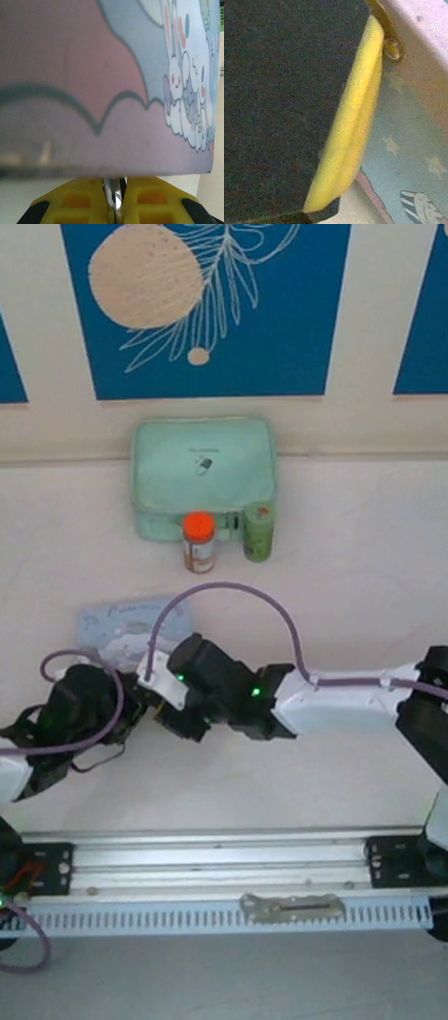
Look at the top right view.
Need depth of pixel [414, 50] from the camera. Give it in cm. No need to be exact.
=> 8 centimeters
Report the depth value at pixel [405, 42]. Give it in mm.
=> 80 millimeters
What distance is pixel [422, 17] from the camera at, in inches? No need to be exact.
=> 3 inches
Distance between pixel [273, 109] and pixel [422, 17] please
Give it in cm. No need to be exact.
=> 4 centimeters
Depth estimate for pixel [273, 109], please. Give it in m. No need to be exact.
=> 0.05 meters
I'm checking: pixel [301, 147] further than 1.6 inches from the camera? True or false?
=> true
